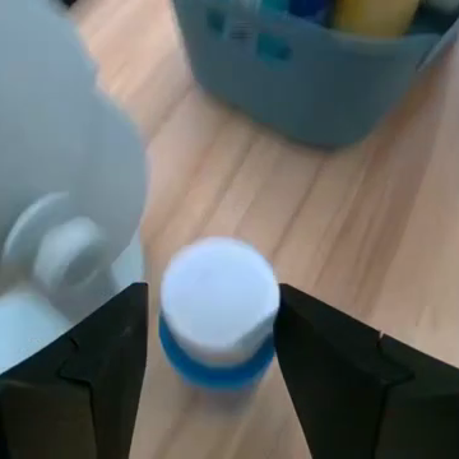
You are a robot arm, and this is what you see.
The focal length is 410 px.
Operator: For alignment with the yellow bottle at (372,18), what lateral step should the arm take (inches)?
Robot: right by 4.2 inches
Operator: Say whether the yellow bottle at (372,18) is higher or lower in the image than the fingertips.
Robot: higher
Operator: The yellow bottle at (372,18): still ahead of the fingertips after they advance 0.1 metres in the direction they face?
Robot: yes
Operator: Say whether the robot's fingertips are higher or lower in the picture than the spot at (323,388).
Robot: higher
